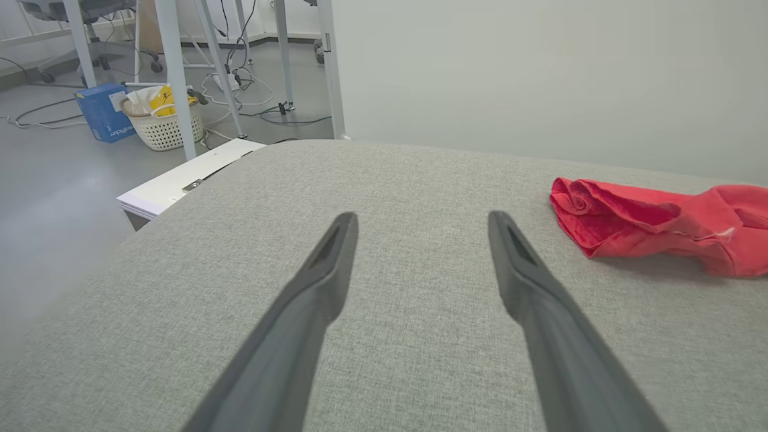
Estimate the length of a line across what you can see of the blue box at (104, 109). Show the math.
Actual size ≈ 21.8 cm
Opposite edges: (98, 86), (114, 141)
Apparent size = √((114 - 98)² + (141 - 86)²) = 57 px
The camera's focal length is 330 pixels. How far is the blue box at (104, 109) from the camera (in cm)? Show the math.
Distance from the camera = focal length · actual size / apparent size = 330 · 21.8 / 57 = 126.2 cm
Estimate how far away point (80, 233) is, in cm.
89.0
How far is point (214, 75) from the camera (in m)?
2.11
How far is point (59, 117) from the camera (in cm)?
160.0
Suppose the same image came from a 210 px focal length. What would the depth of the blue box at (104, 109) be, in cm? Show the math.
Distance from the camera = focal length · actual size / apparent size = 210 · 21.8 / 57 = 80.3 cm
